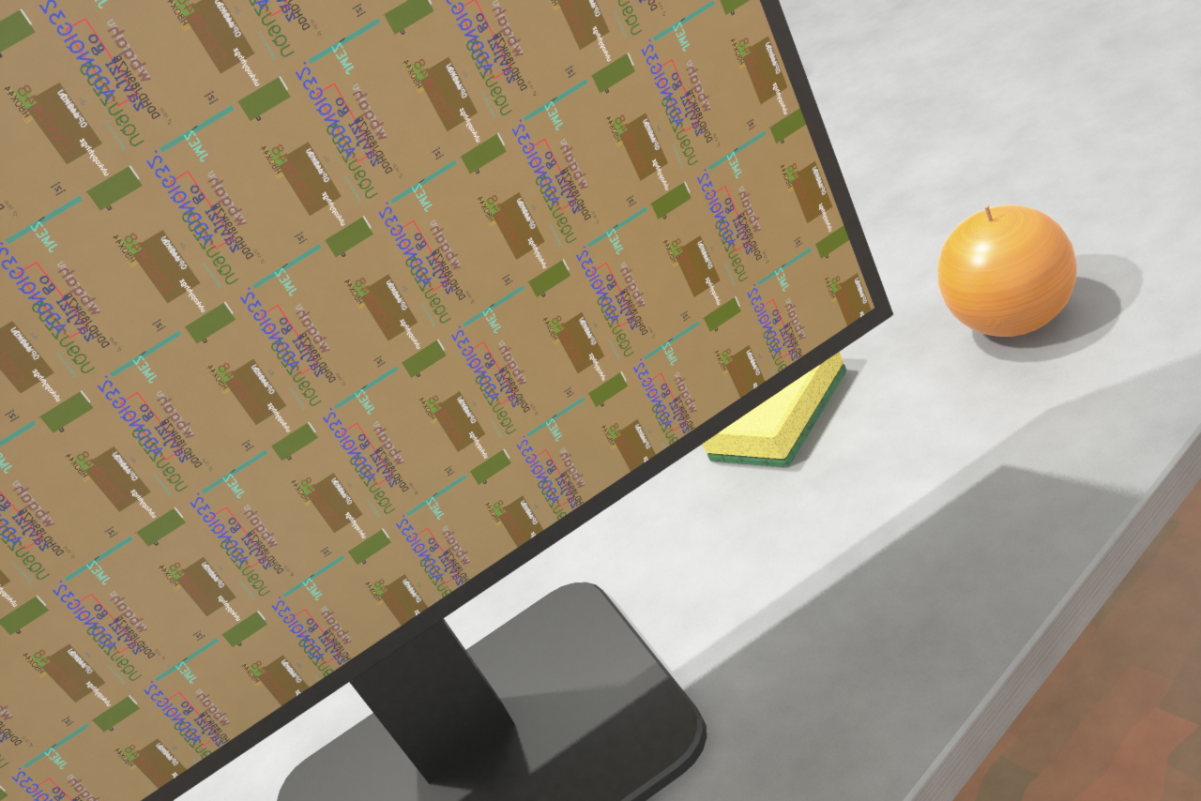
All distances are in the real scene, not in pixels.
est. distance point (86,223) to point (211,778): 412 millimetres
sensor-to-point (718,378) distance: 692 millimetres
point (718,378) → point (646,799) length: 211 millimetres
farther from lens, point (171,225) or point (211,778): point (211,778)
